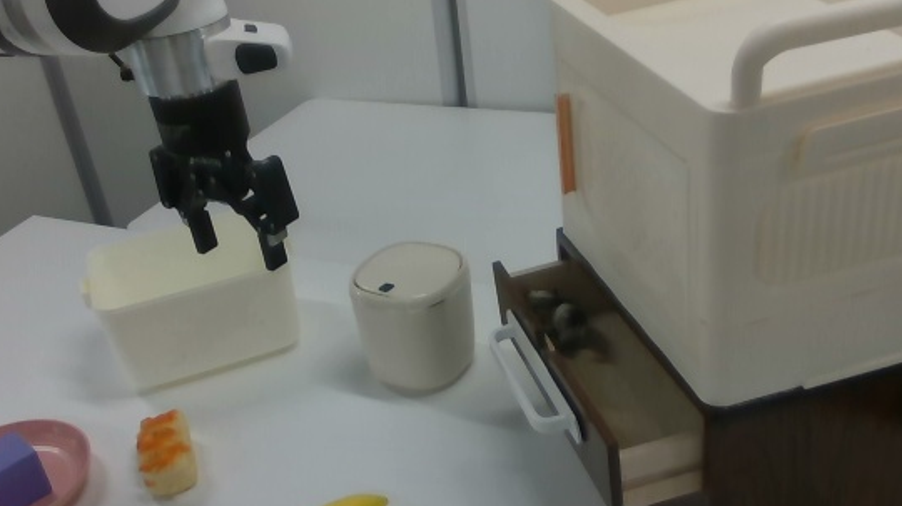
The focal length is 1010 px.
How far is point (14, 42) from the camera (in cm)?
73.3
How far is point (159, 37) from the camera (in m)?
0.782
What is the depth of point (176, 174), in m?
0.926
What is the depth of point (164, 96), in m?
0.825
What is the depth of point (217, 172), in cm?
86.7
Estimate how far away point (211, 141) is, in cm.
83.6
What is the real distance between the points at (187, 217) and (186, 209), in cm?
1.6
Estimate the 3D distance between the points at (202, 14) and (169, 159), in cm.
16.4
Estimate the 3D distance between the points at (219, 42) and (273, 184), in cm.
12.3
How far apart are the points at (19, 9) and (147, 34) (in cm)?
11.5
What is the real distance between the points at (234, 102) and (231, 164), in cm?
5.1
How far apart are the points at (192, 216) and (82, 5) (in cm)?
27.1
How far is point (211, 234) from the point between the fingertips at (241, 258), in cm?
4.6
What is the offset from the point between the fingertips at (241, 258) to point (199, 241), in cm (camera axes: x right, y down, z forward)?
-4.1, -1.6, 1.2
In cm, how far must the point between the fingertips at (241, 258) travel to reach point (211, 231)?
4.7
